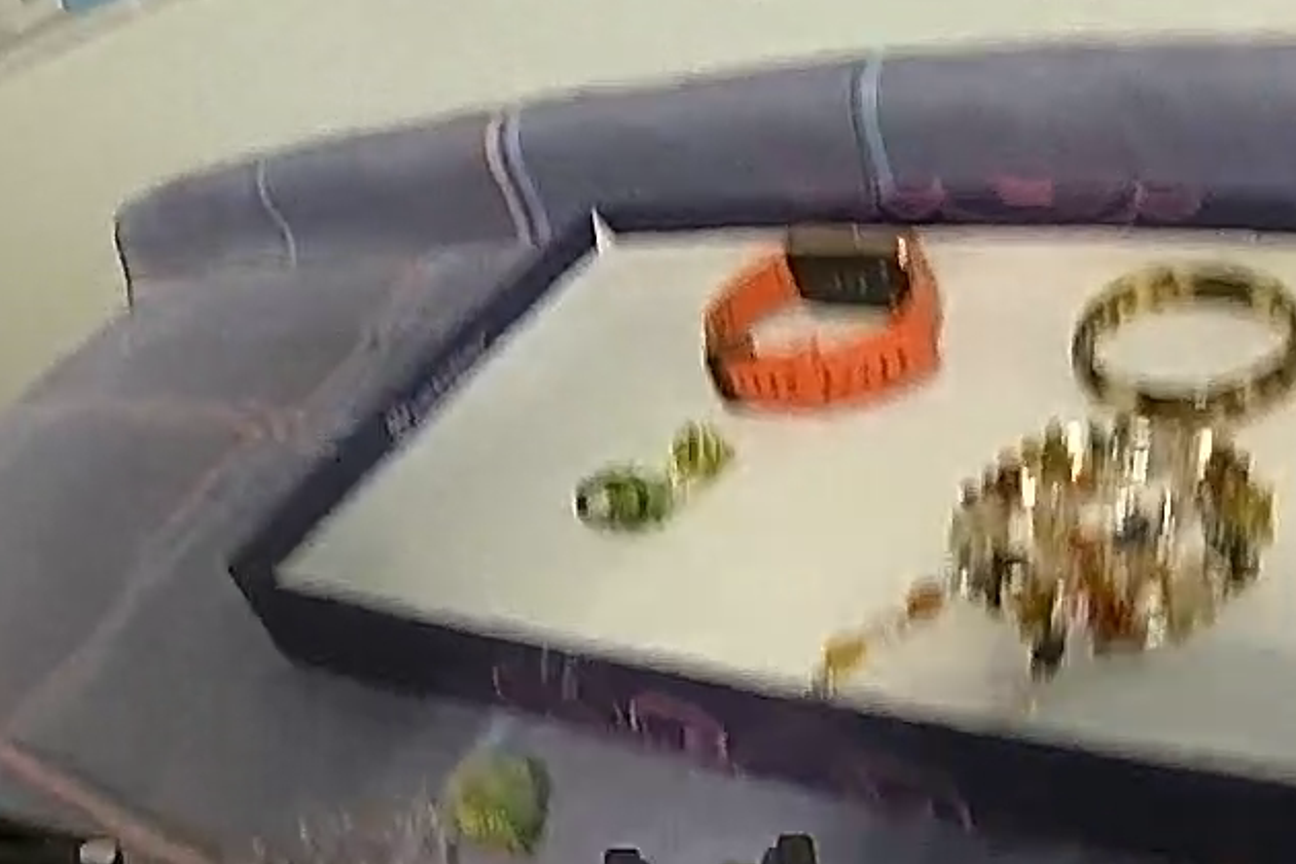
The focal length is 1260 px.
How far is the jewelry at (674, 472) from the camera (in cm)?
33.2
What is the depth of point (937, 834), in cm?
22.6
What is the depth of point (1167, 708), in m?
0.228
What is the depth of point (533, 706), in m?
0.277
